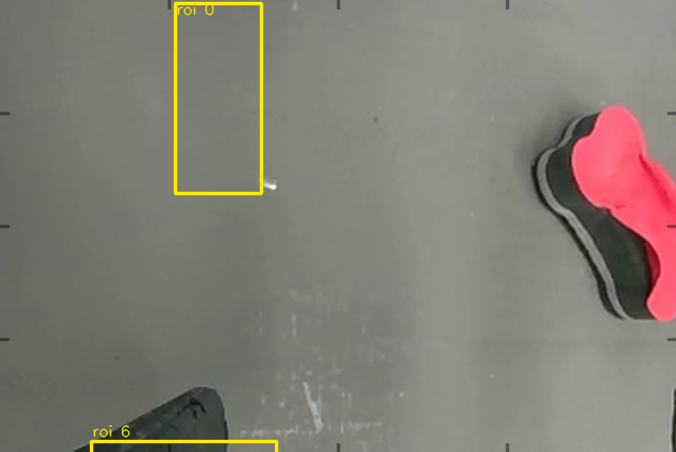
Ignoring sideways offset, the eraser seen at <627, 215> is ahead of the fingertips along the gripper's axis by 105 mm.
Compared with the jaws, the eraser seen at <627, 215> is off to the right.
